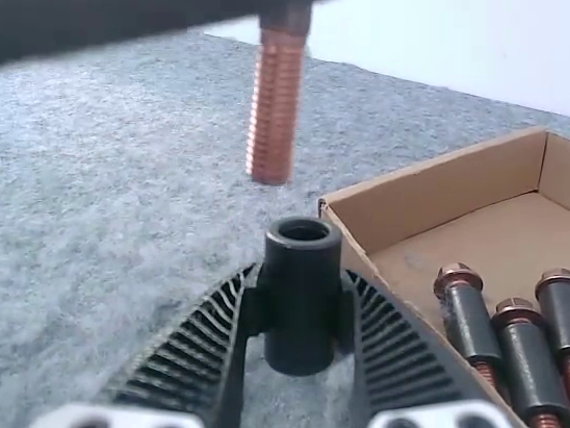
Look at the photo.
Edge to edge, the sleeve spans 0.02 metres.
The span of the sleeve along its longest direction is 0.04 metres.
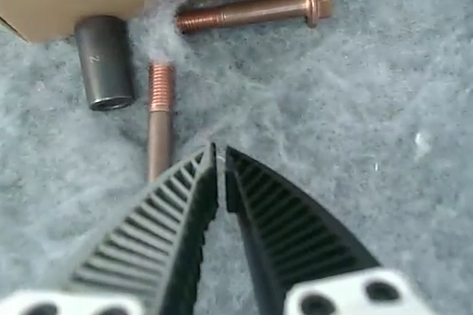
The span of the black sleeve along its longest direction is 0.04 metres.
